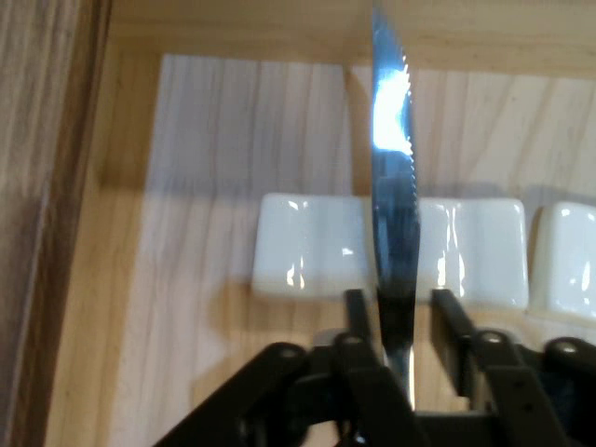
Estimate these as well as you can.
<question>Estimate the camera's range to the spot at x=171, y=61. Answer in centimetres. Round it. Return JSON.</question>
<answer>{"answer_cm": 26}</answer>
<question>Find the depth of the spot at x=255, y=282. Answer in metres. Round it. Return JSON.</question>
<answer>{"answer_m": 0.22}</answer>
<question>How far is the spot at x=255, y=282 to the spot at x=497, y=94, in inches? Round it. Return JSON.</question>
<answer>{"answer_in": 5}</answer>
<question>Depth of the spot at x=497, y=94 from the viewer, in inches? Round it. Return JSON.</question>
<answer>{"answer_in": 10}</answer>
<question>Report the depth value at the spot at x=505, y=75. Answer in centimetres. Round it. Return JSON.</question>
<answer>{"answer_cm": 24}</answer>
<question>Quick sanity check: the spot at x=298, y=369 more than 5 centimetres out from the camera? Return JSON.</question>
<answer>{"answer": true}</answer>
